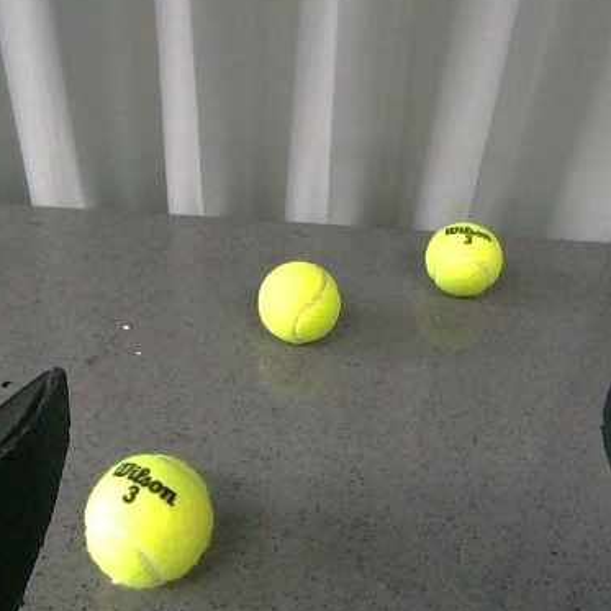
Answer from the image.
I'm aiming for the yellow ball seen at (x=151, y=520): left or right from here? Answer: left
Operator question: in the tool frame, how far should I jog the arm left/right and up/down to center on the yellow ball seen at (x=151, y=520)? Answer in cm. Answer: left by 6.8, down by 20.2
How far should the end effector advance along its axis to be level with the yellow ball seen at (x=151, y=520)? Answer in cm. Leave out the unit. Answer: 13.7
